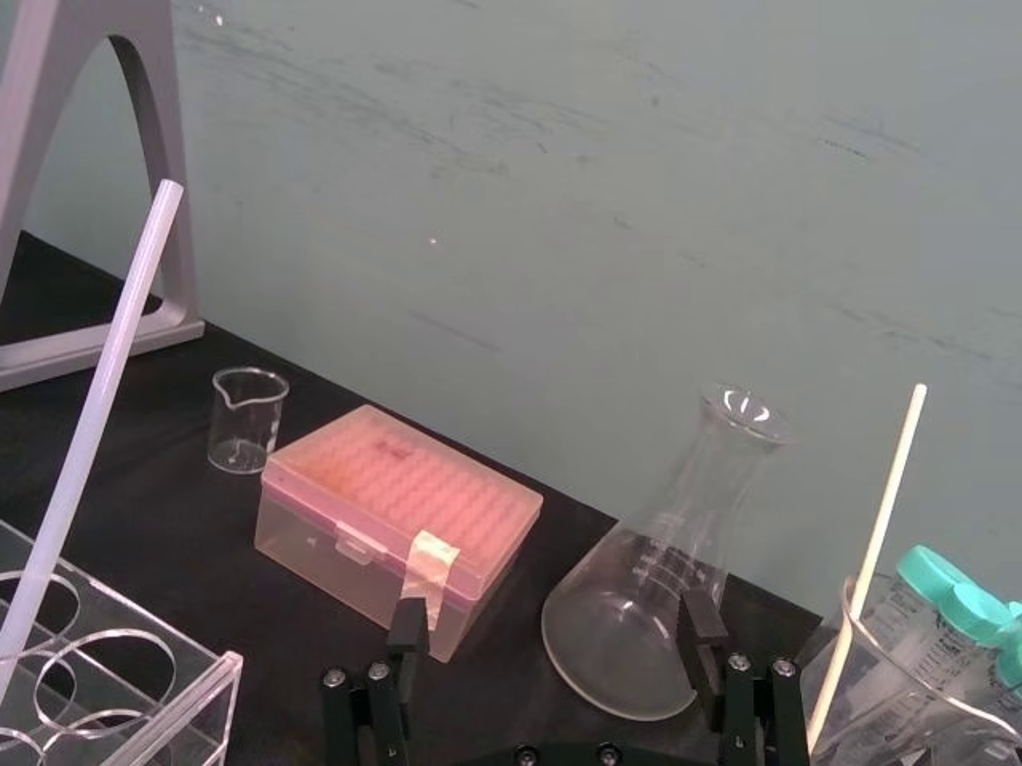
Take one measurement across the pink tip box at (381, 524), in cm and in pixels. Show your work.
Actual span ≈ 9.4 cm
Edges: (338, 598), (433, 439)
Span in pixels = √((433 − 338)² + (598 − 439)²) = 185 px
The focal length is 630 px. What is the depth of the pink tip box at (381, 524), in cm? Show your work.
Distance = focal length × actual span ÷ span in pixels = 630 × 9.4 ÷ 185 = 32.0 cm
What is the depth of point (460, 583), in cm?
26.5
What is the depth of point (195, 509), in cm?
31.8
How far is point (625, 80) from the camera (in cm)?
58.1
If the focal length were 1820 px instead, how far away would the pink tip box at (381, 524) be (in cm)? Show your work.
Distance = focal length × actual span ÷ span in pixels = 1820 × 9.4 ÷ 185 = 92.5 cm
